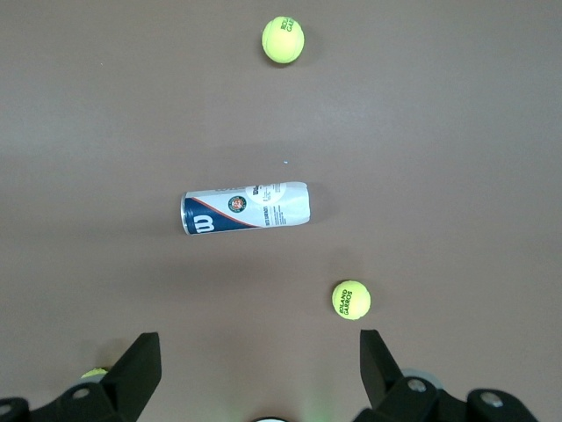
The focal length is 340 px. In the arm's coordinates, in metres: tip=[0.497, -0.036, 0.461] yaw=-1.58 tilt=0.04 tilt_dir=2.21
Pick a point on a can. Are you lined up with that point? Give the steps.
Can: at (277, 204)
Spot straight below the gripper: (282, 214)
Error right in the image ≈ -0.006 m
Error up in the image ≈ 0.017 m
Image right, in the arm's axes = (cos(yaw), sin(yaw)) = (cos(-1.58), sin(-1.58)) = (-0.009, -1.000)
Image up, in the arm's axes = (-sin(yaw), cos(yaw)) = (1.000, -0.009)
Move = error right × image right + error up × image up = -0.006 × (-0.009, -1.000) + 0.017 × (1.000, -0.009) = (0.017, 0.006) m
Target = tip + move = (0.497, -0.036) + (0.017, 0.006) = (0.514, -0.030) m
Distance to move = √(0.017² + 0.006²) = 0.018 m
Lined up (within 0.02 m)? 0.018 < 0.02, so yes
